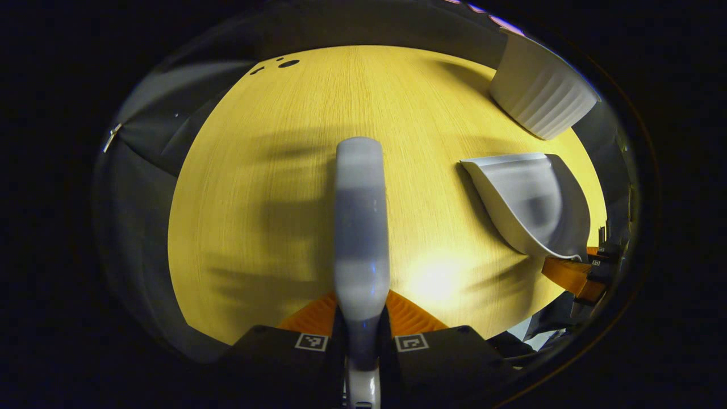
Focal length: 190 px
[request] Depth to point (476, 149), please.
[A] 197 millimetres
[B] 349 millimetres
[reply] A
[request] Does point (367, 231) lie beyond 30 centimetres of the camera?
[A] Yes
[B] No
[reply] B
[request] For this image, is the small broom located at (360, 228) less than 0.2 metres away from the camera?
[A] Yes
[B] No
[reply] A
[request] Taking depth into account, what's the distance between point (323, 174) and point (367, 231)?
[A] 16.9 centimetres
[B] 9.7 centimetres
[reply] B
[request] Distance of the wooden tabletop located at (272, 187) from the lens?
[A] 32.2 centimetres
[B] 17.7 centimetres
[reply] B
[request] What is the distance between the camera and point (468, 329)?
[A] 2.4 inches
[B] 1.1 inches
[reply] A
